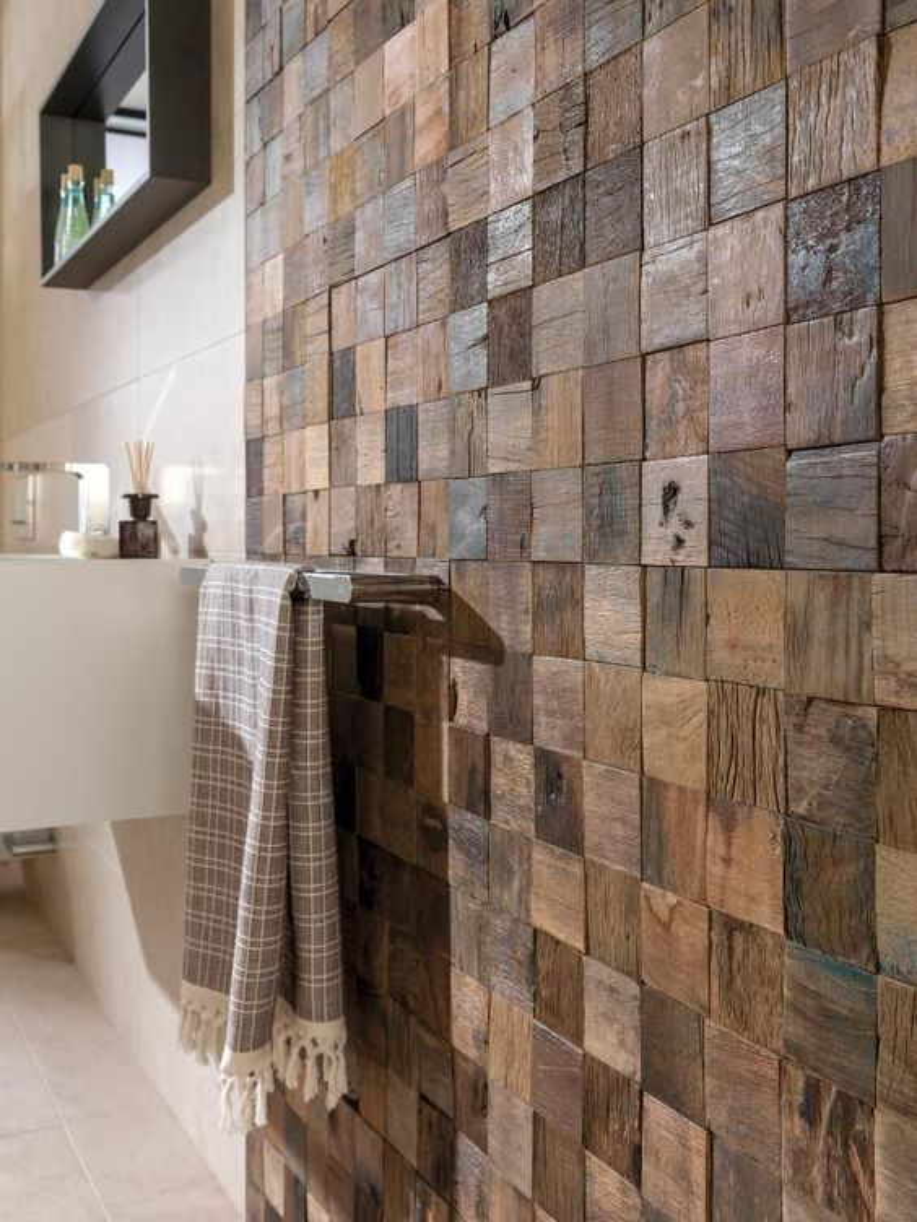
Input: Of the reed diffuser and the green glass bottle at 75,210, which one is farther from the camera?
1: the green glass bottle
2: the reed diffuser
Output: 1
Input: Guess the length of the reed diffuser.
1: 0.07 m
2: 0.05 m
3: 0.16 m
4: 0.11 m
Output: 3
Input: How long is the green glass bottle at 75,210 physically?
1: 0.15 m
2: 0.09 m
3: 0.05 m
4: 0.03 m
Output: 1
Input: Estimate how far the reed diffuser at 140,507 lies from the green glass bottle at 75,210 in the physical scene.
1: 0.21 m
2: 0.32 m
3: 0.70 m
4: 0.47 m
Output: 3
